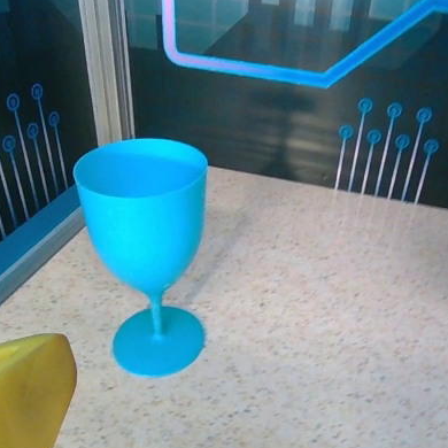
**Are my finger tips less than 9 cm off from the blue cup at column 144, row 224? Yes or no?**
no

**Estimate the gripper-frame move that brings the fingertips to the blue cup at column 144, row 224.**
left 9.1 cm, down 6.2 cm, forward 16.0 cm

